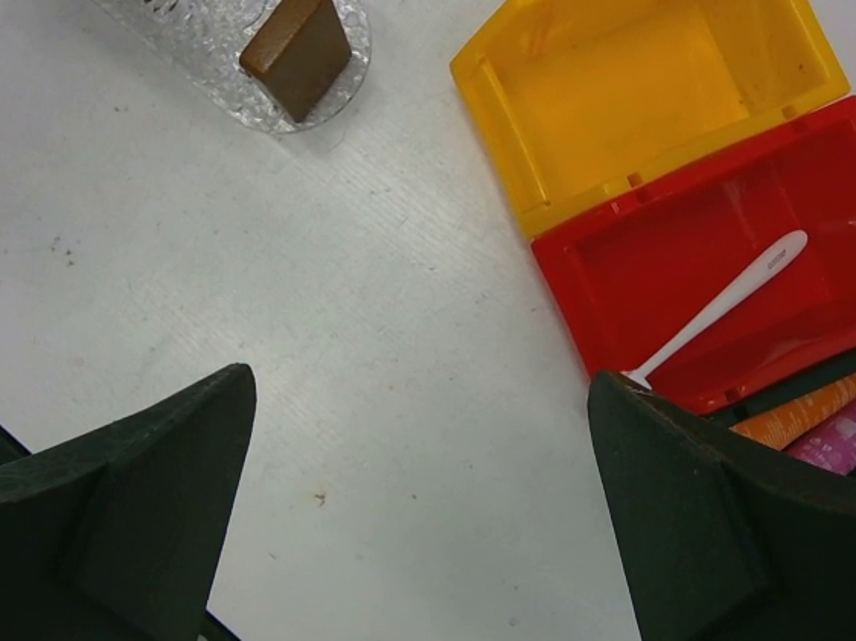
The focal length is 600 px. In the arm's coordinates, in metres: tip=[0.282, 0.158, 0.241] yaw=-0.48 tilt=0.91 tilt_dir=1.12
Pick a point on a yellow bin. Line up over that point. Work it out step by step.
Yellow bin: at (655, 55)
Spot straight below the gripper: (438, 350)
Error right in the image ~ 0.140 m
Error up in the image ~ 0.192 m
Image right, in the arm's axes = (cos(yaw), sin(yaw)) = (cos(-0.48), sin(-0.48)) = (0.887, -0.462)
Image up, in the arm's axes = (-sin(yaw), cos(yaw)) = (0.462, 0.887)
Move = error right * image right + error up * image up = 0.140 * (0.887, -0.462) + 0.192 * (0.462, 0.887) = (0.213, 0.106) m
New position = tip + move = (0.282, 0.158) + (0.213, 0.106) = (0.495, 0.264) m
Length of the move = sqrt(0.213**2 + 0.106**2) = 0.238 m
Already lined up (within 0.02 m)? 0.238 >= 0.02, so no
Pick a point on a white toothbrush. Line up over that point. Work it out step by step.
White toothbrush: at (774, 261)
Spot straight below the gripper: (438, 350)
Error right in the image ~ 0.205 m
Error up in the image ~ 0.056 m
Image right, in the arm's axes = (cos(yaw), sin(yaw)) = (cos(-0.48), sin(-0.48)) = (0.887, -0.462)
Image up, in the arm's axes = (-sin(yaw), cos(yaw)) = (0.462, 0.887)
Move = error right * image right + error up * image up = 0.205 * (0.887, -0.462) + 0.056 * (0.462, 0.887) = (0.208, -0.045) m
New position = tip + move = (0.282, 0.158) + (0.208, -0.045) = (0.490, 0.113) m
Length of the move = sqrt(0.208**2 + (-0.045)**2) = 0.213 m
Already lined up (within 0.02 m)? 0.213 >= 0.02, so no
